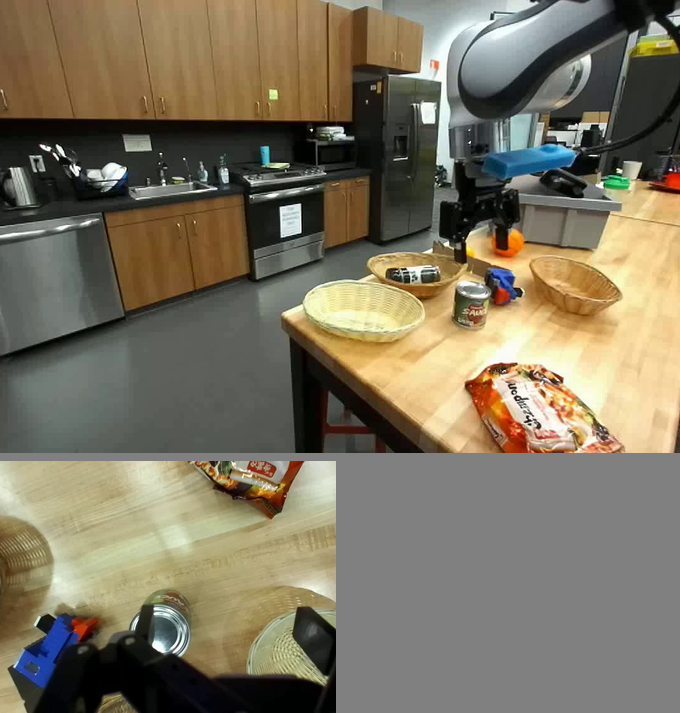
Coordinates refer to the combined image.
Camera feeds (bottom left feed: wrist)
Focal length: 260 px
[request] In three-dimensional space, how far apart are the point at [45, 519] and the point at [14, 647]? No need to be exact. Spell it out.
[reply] eight inches
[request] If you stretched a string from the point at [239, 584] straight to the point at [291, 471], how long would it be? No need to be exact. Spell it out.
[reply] five inches
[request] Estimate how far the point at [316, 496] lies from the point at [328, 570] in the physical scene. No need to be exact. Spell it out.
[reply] four inches
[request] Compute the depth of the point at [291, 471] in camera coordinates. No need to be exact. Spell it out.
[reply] ten inches
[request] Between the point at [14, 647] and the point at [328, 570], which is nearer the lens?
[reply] the point at [328, 570]
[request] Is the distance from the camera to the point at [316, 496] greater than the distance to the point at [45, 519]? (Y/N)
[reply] N
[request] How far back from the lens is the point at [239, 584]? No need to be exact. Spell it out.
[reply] thirteen inches
